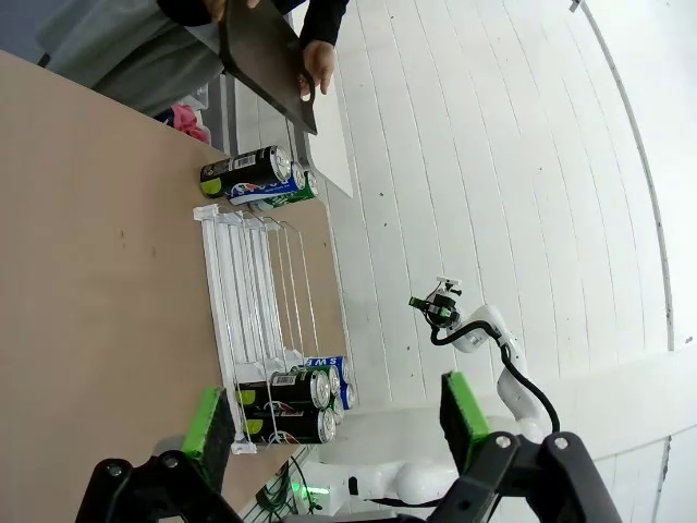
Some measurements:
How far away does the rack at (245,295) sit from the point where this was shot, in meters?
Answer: about 0.653m
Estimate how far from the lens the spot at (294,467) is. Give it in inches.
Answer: about 39.4in
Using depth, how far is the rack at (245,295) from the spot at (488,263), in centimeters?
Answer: about 164.7cm
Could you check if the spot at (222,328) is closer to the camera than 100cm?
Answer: yes
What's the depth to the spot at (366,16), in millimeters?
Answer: about 2219mm
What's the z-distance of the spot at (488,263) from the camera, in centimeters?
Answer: about 201.5cm
